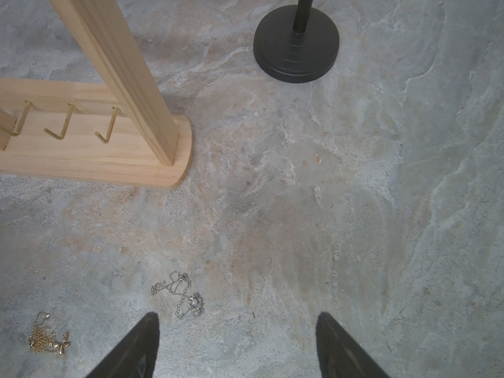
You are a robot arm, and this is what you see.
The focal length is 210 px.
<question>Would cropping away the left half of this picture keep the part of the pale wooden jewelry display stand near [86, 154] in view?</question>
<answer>no</answer>
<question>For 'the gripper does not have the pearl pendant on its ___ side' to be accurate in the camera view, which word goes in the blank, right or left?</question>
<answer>right</answer>
